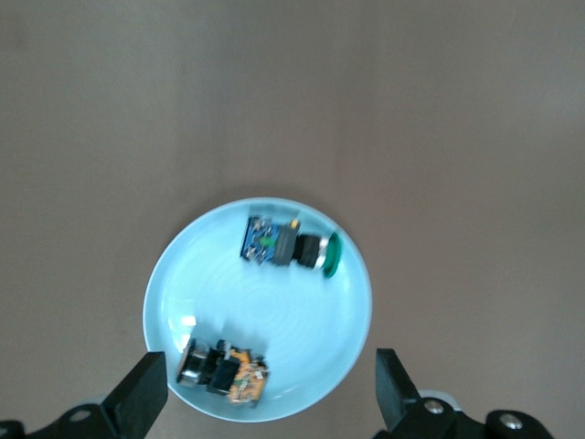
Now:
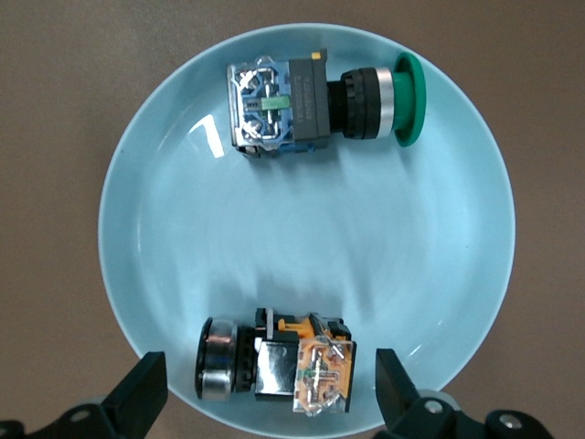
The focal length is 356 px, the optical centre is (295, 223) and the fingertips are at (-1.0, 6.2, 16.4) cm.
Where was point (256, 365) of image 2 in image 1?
[214, 372]
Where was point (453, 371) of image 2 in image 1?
[313, 400]
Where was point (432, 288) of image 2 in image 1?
[318, 351]
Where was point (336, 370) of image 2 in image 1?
[256, 384]
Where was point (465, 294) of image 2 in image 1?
[333, 359]
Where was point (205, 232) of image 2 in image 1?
[204, 289]
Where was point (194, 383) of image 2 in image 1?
[177, 374]
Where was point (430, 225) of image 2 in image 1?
[326, 318]
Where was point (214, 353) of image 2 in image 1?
[194, 361]
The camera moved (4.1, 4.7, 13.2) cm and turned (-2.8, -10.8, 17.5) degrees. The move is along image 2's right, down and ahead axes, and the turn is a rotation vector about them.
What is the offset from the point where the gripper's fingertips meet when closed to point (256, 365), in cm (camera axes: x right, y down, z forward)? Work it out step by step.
Match in image 1: (214, 372)
Lens distortion: small
Corrected for the turn = (214, 372) rotated by (2.8, 10.8, -17.5) degrees = (326, 357)
Disparity in x = 326 - 256 = 70 px
Pixels from centre = 326 - 295 = 31 px
Depth = (focal length × move right - pixels from centre × move ahead) / disparity = (356 × 4.1 - 31 × 13.2) / 70 = (1459.6 - 409.2) / 70 = 1050.4 / 70 = 15.0 cm
Right of the camera = (x - centre x) × depth / focal length = (256 - 295) × 15.0 / 356 = -1.6 cm
Down from the camera = (y - centre y) × depth / focal length = (365 - 223) × 15.0 / 356 = 6.0 cm
Offset = (right, down, depth) - fingertips = (-1.6, 6.0, 15.0) - (-1.0, 6.2, 16.4) = (-0.6, -0.2, -1.4) cm
Would closing now pinch that exact spot? yes
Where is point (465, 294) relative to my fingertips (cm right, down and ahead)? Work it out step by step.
Match in image 1: (333, 359)
Lens distortion: small
Corrected for the turn = (333, 359) rotated by (2.8, 10.8, -17.5) degrees = (439, 317)
Disparity in x = 439 - 465 = -26 px
Pixels from centre = 439 - 295 = 144 px
Depth = (focal length × move right - pixels from centre × move ahead) / disparity = (356 × 4.1 - 144 × 13.2) / (-26) = (1459.6 - 1900.8) / (-26) = -441.2 / (-26) = 17.0 cm
Right of the camera = (x - centre x) × depth / focal length = (465 - 295) × 17.0 / 356 = 8.1 cm
Down from the camera = (y - centre y) × depth / focal length = (294 - 223) × 17.0 / 356 = 3.4 cm
Offset = (right, down, depth) - fingertips = (8.1, 3.4, 17.0) - (-1.0, 6.2, 16.4) = (9.1, -2.8, 0.6) cm
Would closing now pinch that exact spot? no
